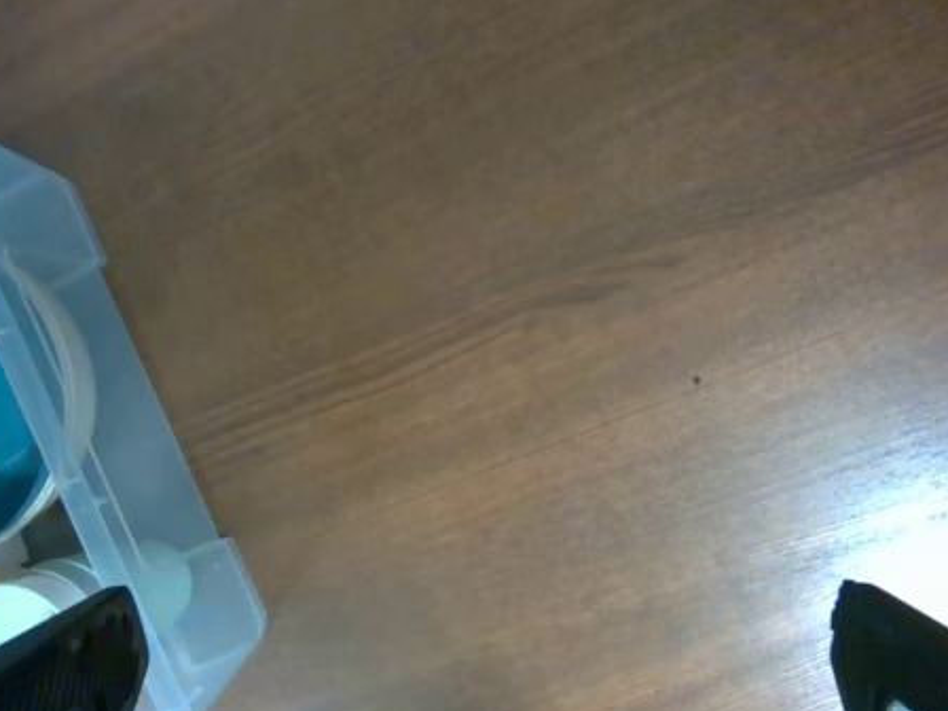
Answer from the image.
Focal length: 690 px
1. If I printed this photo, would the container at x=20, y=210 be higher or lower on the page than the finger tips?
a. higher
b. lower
a. higher
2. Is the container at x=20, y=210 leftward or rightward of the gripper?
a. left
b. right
a. left
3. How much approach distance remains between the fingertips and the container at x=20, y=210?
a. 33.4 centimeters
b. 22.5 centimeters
a. 33.4 centimeters
